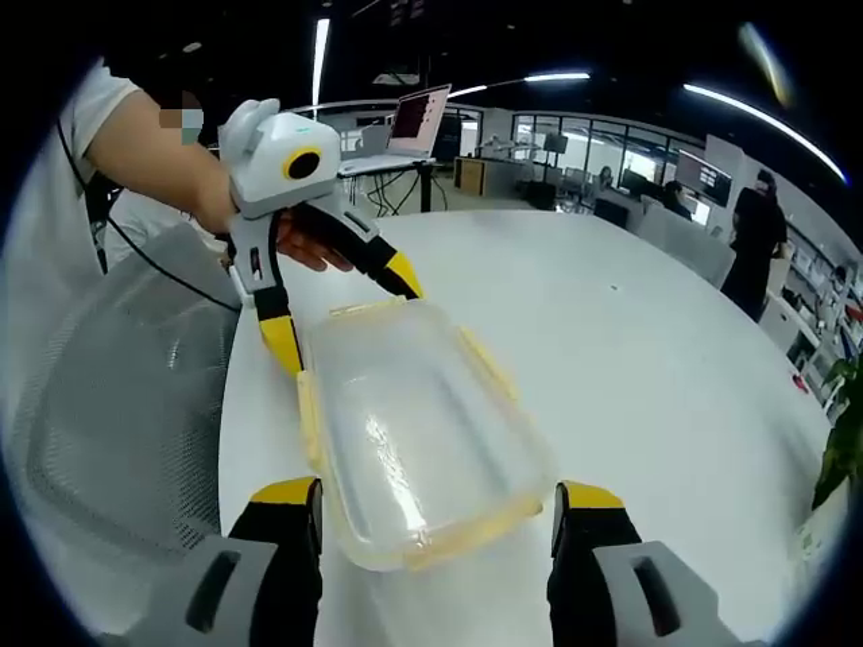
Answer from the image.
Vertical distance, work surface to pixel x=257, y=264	12.4 cm
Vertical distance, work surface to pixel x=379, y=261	10.1 cm
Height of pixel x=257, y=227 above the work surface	14.6 cm
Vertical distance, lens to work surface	19.1 cm
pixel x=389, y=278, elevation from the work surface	8.7 cm
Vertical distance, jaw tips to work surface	6.6 cm
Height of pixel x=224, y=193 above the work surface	17.8 cm
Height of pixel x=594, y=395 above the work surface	0.0 cm
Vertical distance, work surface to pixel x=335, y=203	14.6 cm
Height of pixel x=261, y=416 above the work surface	0.0 cm
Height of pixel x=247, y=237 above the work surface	14.2 cm
